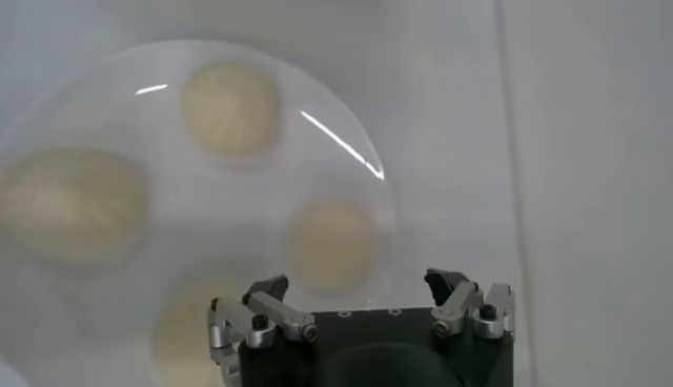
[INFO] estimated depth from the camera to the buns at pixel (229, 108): 308 millimeters
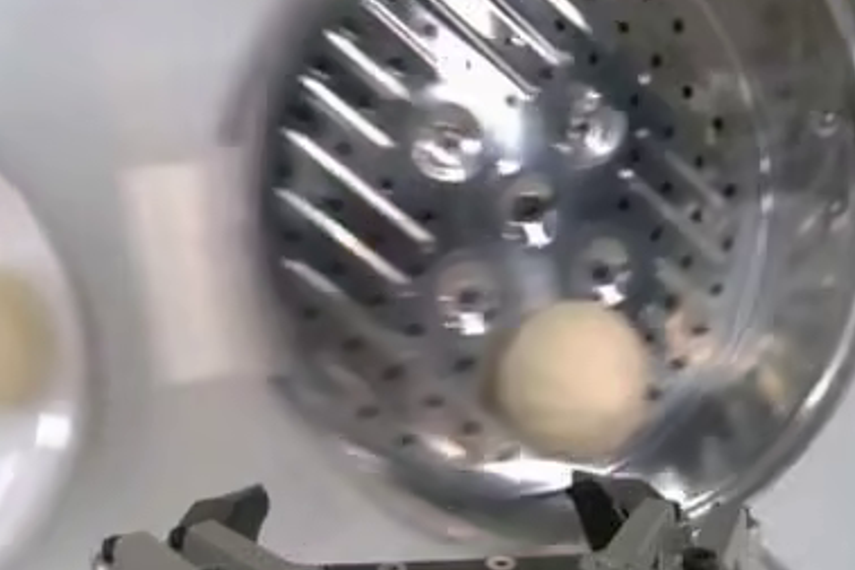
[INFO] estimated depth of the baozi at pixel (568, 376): 342 millimeters
